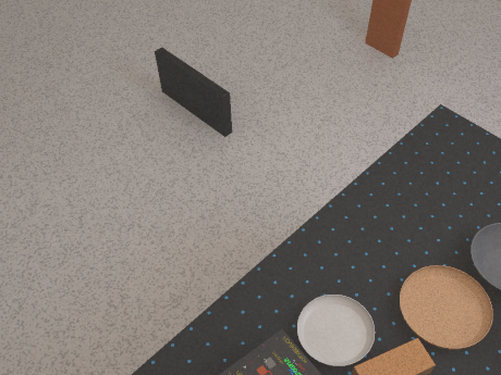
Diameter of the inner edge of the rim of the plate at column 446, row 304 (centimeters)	18.1
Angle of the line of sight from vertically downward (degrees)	40
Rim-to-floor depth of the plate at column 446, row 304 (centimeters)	1.8
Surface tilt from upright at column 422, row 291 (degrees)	90
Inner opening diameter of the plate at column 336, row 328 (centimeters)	14.6
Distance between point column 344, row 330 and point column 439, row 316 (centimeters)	19.2
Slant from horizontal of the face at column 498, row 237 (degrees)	46
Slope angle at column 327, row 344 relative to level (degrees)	0
